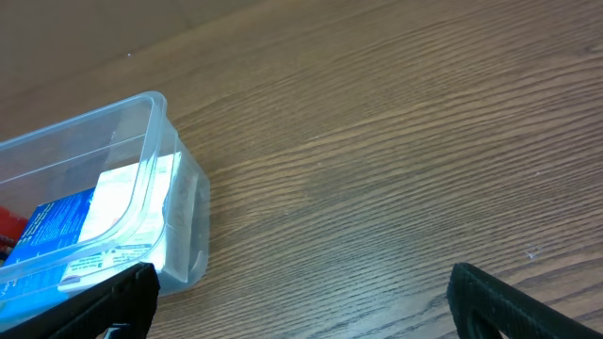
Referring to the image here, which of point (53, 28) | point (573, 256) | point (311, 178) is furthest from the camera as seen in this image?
point (53, 28)

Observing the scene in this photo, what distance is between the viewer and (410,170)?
0.805 feet

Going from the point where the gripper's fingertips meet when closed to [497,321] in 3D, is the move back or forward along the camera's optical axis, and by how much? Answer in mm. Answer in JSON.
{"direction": "back", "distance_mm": 23}

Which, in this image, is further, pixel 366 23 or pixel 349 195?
pixel 366 23

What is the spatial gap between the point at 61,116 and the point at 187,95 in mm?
233

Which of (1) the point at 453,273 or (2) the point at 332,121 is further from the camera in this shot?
(2) the point at 332,121

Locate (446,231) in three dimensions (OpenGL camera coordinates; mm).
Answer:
(101, -43, -208)

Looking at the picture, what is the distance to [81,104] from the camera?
484mm

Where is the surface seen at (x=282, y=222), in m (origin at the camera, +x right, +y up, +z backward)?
(-0.013, -0.044, -0.248)

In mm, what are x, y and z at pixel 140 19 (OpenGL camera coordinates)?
(-277, 261, -531)

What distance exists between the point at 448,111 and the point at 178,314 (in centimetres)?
27.7

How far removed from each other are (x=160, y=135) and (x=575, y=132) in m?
0.307

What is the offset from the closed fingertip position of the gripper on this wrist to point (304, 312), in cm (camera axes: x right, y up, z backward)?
(0.4, -6.0, -10.6)

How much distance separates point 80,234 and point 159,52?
1.291 feet

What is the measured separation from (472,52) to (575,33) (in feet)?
0.289

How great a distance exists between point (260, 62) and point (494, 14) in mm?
283

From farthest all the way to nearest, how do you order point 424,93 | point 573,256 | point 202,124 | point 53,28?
point 53,28 → point 202,124 → point 424,93 → point 573,256

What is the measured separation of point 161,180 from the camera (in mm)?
248

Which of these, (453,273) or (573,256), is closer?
(453,273)

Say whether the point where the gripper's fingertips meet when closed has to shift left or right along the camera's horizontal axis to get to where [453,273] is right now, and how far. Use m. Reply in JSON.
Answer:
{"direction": "right", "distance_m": 0.047}

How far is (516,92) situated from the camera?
10.41 inches

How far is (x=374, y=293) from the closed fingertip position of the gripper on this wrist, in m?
0.122

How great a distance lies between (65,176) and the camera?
11.20 inches

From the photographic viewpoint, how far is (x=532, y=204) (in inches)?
8.01

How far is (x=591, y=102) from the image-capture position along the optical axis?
0.239 m

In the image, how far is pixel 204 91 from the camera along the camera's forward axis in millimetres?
406

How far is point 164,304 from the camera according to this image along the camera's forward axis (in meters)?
0.231
